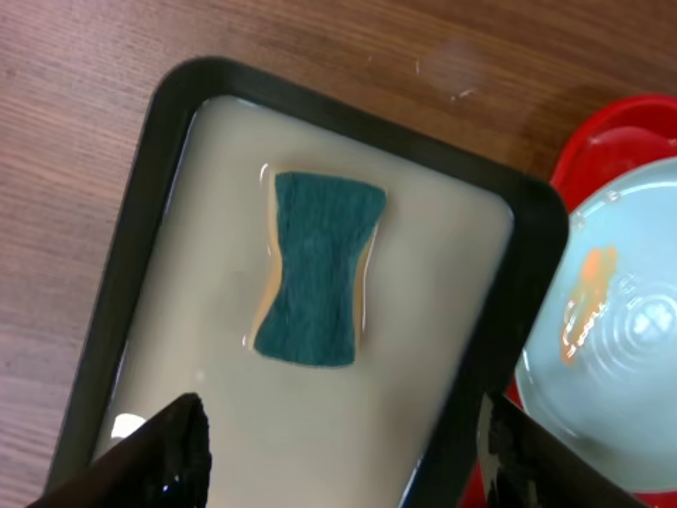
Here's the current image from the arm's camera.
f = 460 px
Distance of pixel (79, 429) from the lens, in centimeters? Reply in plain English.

In camera coordinates, pixel (79, 429) has a depth of 21.1 cm.

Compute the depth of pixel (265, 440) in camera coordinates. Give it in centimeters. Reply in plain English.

In this image, the depth of pixel (265, 440) is roughly 24.7 cm.

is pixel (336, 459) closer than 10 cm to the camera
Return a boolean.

false

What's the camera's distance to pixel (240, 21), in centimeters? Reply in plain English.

The z-distance from the camera to pixel (240, 21) is 21.6 cm.

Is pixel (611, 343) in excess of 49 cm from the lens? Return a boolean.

false

